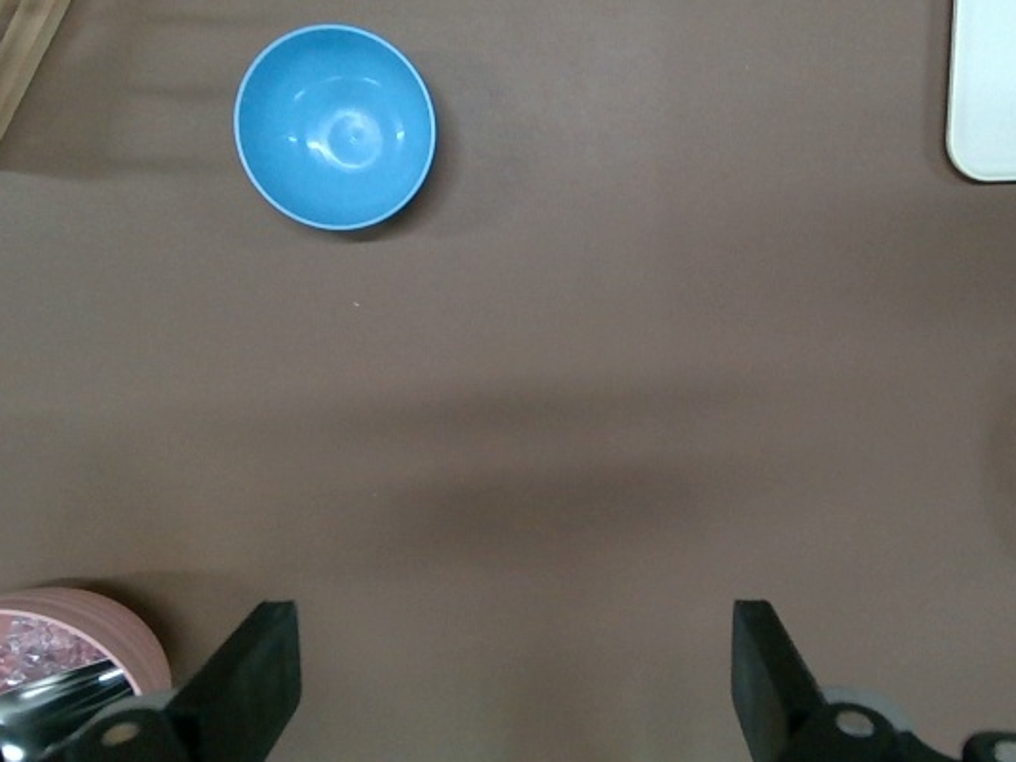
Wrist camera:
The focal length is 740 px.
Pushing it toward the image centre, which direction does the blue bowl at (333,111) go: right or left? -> Right
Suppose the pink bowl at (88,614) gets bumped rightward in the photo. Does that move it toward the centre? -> Yes
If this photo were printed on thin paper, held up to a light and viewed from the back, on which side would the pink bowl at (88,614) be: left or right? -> Right
